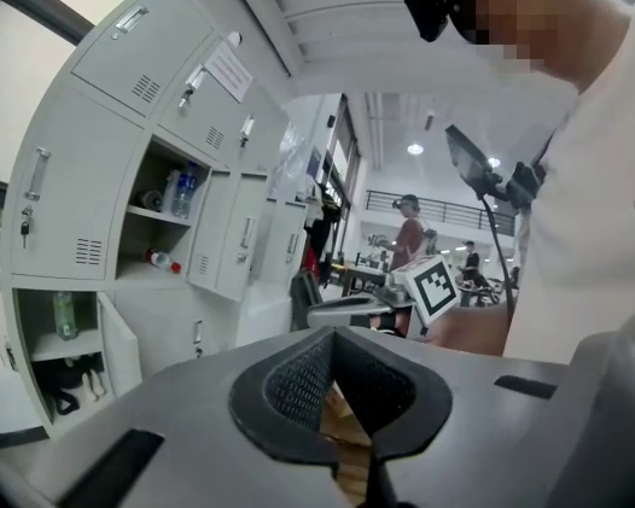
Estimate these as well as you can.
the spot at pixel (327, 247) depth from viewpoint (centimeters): 205.0
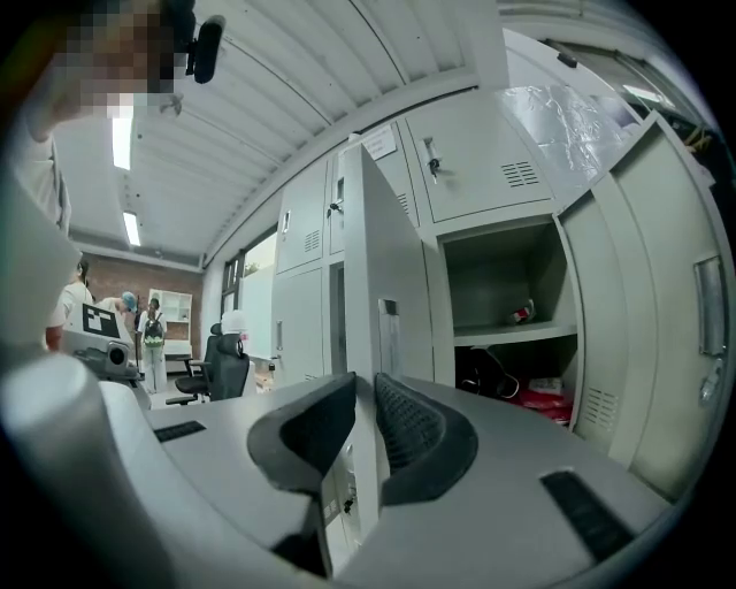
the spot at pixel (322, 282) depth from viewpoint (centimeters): 49.0
